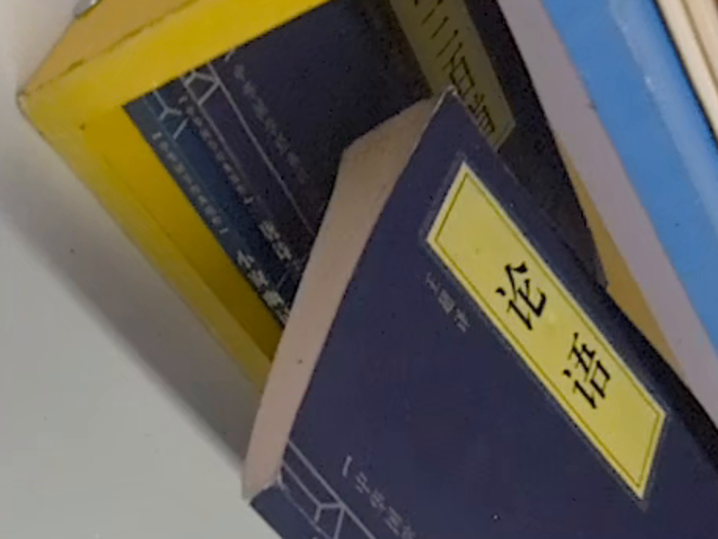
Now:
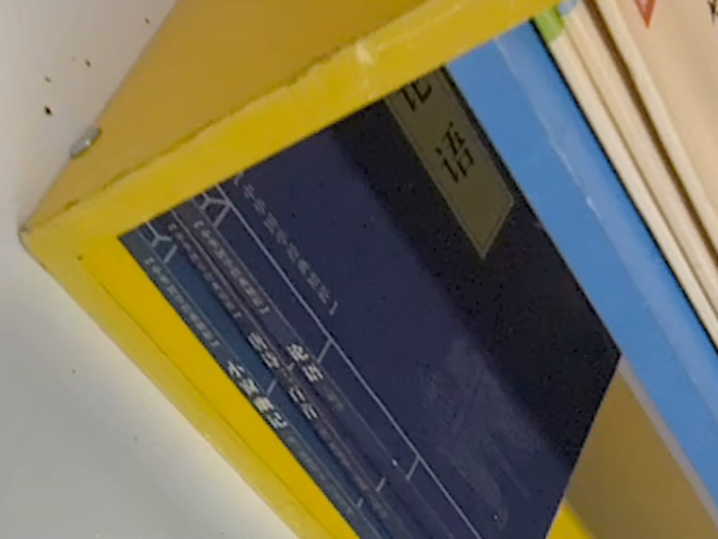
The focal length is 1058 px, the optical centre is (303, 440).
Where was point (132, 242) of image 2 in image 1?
[138, 113]
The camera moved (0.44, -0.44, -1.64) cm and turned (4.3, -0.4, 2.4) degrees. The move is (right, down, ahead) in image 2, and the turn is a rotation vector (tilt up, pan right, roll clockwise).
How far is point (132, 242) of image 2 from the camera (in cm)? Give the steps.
Match in image 1: (138, 113)
Lens distortion: small, but non-square pixels can throw off triangulation
Depth by eye ≈ 28.1 cm
